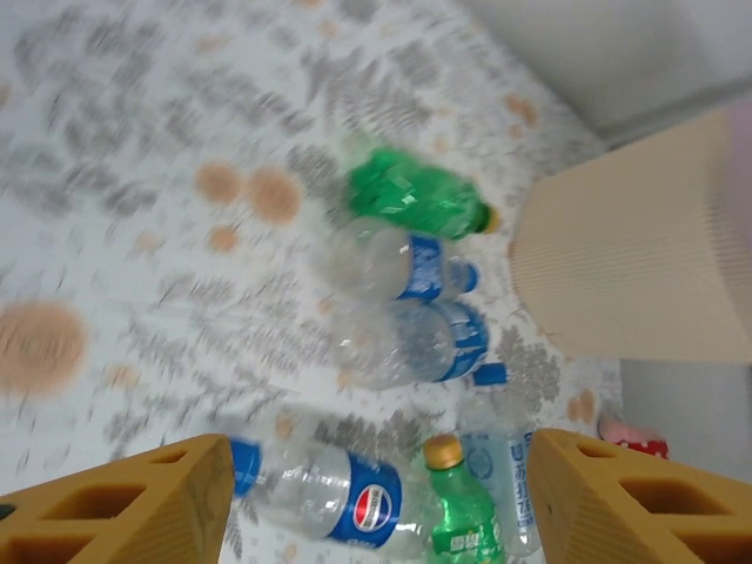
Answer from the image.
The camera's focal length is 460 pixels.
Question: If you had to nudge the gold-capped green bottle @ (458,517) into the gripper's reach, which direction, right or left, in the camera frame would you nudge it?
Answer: left

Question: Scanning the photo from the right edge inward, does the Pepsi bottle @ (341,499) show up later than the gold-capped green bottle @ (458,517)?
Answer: yes

